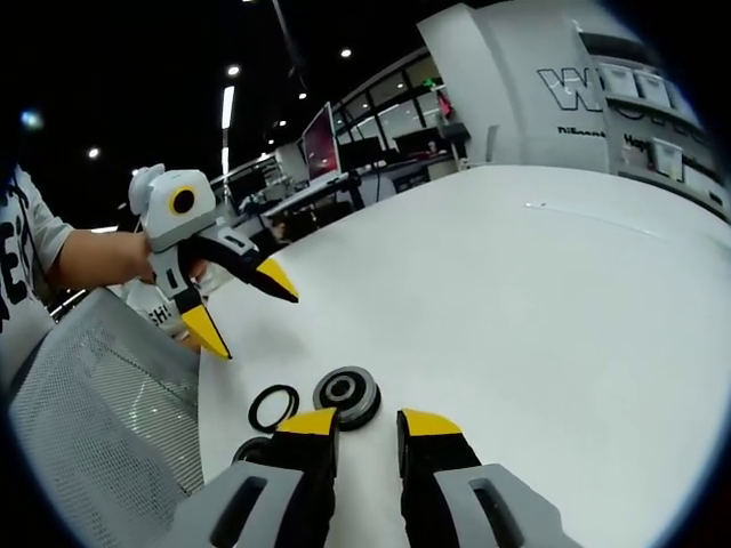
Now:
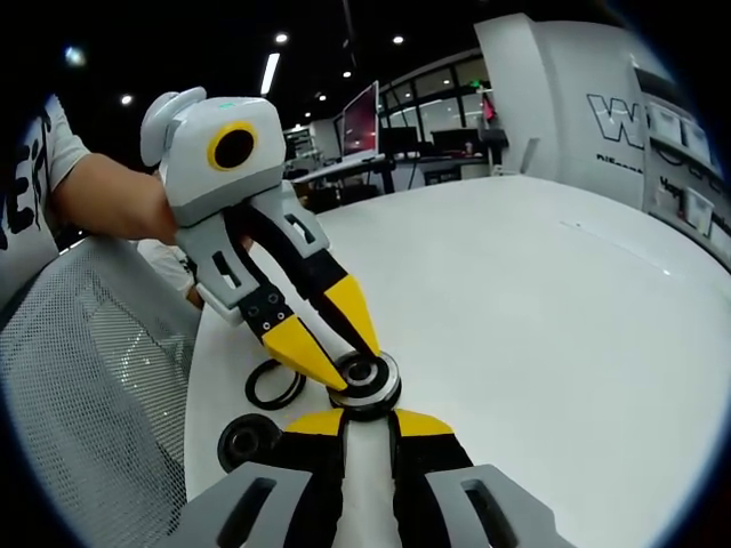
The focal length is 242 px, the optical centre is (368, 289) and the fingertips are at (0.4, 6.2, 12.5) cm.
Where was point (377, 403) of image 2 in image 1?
[358, 414]
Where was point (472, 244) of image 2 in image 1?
[439, 247]
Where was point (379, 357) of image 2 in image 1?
[357, 373]
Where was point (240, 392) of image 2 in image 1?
[244, 421]
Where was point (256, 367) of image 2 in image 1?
[256, 397]
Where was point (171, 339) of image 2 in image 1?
[176, 383]
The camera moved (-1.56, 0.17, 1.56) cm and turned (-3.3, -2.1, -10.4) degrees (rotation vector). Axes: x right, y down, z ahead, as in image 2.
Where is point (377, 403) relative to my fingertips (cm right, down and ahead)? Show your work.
Match in image 1: (358, 414)
Lens distortion: too large to triangulate
Depth by eye: about 11.4 cm
Right of the camera: about 0.5 cm
Down from the camera: about 5.9 cm
From the fingertips = (right, down, depth) - fingertips = (0.5, 5.9, 11.4) - (0.4, 6.2, 12.5) = (0.1, -0.3, -1.1) cm
Would closing now pinch that exact spot? yes
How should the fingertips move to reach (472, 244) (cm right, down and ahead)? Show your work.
Match in image 1: (439, 247)
Lens distortion: too large to triangulate
Depth by eye: about 28.2 cm
Right of the camera: about 13.1 cm
Down from the camera: about -5.6 cm
From the fingertips = (right, down, depth) - fingertips = (13.1, -5.6, 28.2) - (0.4, 6.2, 12.5) = (12.7, -11.8, 15.7) cm
Would closing now pinch that exact spot? no
